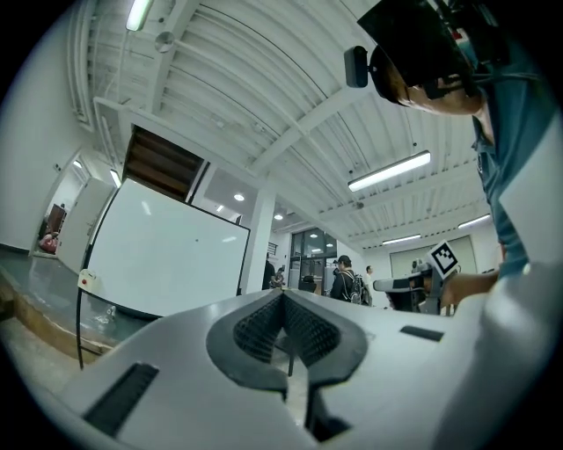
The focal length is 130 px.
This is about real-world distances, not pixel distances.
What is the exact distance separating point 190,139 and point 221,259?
1.501 m

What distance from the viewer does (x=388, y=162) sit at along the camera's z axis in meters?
1.528

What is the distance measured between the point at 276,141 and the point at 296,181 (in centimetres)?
81.9

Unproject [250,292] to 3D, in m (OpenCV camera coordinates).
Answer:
(-0.351, 0.764, 1.393)

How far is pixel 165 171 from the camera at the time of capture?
1.611 meters

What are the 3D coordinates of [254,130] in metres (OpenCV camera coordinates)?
(-0.333, -1.189, 1.448)

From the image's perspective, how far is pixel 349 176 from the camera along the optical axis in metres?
1.891

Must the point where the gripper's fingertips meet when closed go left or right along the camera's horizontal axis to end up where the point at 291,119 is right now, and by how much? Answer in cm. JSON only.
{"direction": "right", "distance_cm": 9.4}

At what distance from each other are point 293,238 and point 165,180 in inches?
174.77

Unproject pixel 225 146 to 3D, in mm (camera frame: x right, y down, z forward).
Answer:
(-762, -1082, 1592)

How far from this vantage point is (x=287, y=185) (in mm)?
2332

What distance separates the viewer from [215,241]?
102.0cm

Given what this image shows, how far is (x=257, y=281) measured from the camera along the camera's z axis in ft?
4.891

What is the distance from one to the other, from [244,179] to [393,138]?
7.024 ft

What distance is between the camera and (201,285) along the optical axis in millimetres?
859

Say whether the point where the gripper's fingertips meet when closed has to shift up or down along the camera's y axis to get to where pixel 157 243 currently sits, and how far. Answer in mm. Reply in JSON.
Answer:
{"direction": "down", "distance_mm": 71}

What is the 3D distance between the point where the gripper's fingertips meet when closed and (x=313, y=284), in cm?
331.7

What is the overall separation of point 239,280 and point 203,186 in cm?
126.5

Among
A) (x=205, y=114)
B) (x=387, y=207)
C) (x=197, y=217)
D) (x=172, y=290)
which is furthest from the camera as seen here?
(x=387, y=207)

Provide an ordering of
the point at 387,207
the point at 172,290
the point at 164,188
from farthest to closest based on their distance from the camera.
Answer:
1. the point at 387,207
2. the point at 164,188
3. the point at 172,290

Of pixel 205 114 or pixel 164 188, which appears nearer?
pixel 205 114

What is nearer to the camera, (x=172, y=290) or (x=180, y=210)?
(x=172, y=290)

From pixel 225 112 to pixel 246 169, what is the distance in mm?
787

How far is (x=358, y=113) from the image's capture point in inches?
42.88

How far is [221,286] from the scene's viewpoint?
95.7 cm

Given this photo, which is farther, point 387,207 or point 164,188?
point 387,207

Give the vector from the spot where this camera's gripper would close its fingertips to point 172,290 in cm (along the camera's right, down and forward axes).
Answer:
(-75.2, 39.8, 60.0)
